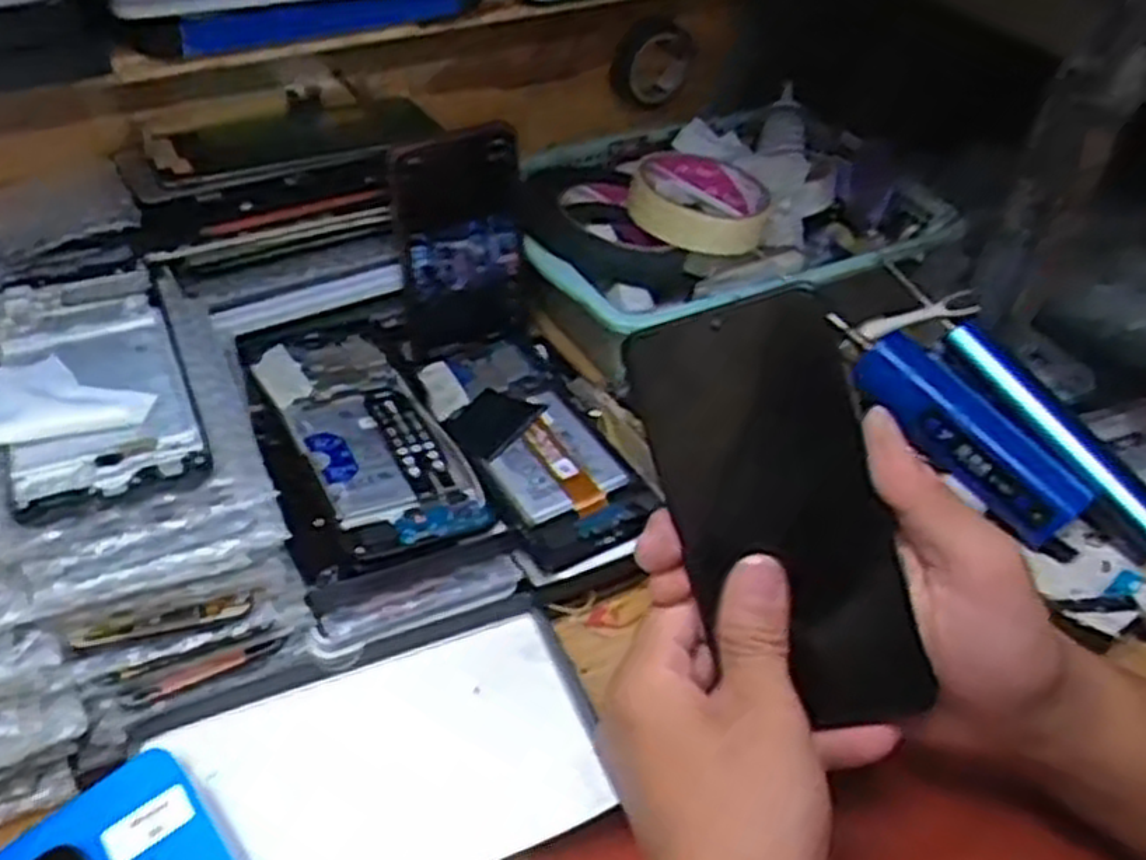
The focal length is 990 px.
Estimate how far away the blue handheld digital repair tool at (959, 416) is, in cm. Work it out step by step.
Opposite edges: (827, 315), (1066, 525)
Actual size parallel to the image plane ≈ 17.1 cm
Size in pixels = √((1066 − 827)² + (525 − 315)²) = 318 px
Distance = focal length × actual size ÷ size in pixels = 990 × 17.1 ÷ 318 = 53.2 cm
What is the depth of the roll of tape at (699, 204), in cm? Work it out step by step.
Opposite edges: (632, 179), (766, 227)
Actual size parallel to the image plane ≈ 9.0 cm
Size in pixels = √((766 − 632)² + (227 − 179)²) = 142 px
Distance = focal length × actual size ÷ size in pixels = 990 × 9.0 ÷ 142 = 62.7 cm
